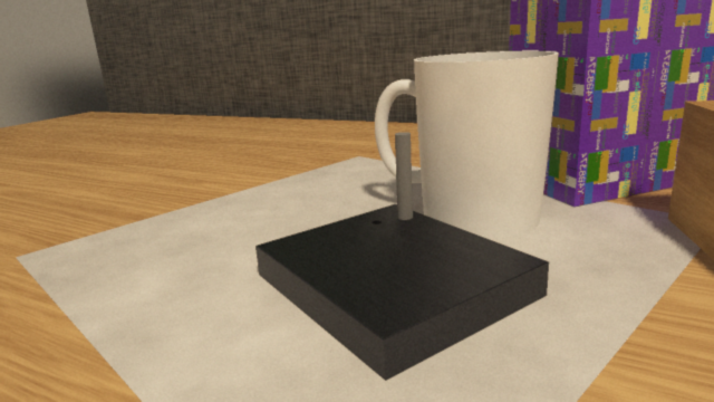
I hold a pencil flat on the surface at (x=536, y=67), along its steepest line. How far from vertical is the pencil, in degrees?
2 deg.
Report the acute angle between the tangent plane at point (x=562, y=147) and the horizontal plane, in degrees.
90 deg.
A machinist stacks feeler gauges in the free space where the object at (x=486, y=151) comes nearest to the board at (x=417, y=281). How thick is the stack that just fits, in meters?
0.02 m.
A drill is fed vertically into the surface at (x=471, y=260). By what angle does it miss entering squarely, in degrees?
0 deg.
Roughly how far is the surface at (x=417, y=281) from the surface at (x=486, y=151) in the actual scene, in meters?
0.11 m.
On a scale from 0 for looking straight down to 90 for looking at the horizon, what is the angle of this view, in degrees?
71 deg.
